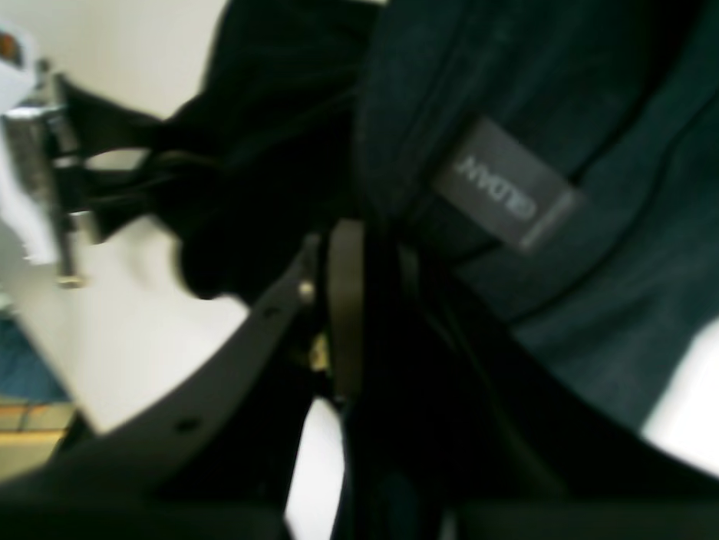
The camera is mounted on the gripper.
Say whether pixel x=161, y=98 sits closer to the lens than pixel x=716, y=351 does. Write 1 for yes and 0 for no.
0
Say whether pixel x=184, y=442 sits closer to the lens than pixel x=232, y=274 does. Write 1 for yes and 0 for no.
1
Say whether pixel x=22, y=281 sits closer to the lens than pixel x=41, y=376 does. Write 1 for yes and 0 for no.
1
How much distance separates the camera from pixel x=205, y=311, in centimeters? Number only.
31
